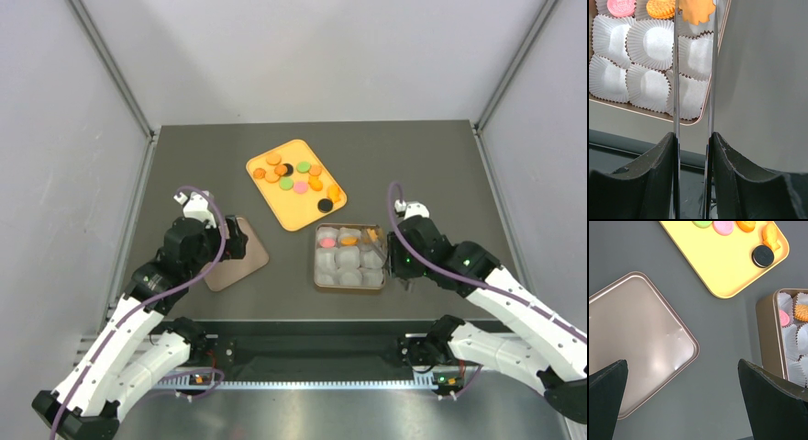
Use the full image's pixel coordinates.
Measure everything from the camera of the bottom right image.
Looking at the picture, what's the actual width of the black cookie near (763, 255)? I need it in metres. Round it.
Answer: 0.05
